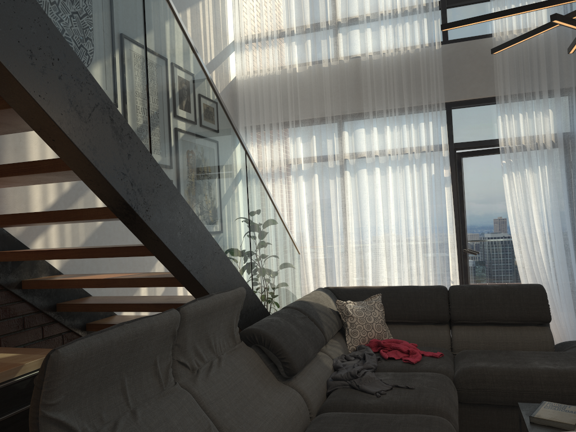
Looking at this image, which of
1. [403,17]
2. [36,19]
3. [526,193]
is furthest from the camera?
[403,17]

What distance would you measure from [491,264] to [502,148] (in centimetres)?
126

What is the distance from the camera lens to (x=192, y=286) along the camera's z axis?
239cm

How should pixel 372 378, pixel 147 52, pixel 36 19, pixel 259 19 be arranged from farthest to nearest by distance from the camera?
pixel 259 19 → pixel 372 378 → pixel 147 52 → pixel 36 19

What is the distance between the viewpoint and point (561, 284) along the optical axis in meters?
4.69

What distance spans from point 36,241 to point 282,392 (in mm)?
1739

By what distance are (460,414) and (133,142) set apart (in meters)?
2.29

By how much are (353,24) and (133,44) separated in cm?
406

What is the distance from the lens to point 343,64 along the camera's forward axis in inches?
218

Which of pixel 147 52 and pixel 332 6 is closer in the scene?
pixel 147 52

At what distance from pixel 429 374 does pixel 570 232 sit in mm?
2844

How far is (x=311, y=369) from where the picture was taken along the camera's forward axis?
2.72 meters

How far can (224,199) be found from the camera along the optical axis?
2.77 metres

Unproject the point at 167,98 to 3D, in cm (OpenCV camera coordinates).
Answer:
(-54, -53, 226)

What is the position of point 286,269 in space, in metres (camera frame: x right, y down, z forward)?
(-0.01, 0.40, 3.73)

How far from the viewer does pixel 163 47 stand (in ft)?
7.37

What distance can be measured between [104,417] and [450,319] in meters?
2.65

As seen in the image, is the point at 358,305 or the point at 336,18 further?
the point at 336,18

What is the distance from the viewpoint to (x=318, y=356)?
9.63ft

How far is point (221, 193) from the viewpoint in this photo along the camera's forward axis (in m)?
2.74

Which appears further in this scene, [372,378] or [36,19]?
[372,378]

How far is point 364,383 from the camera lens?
2.59 metres

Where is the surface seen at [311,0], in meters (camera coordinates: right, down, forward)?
(0.27, -2.40, 5.56)
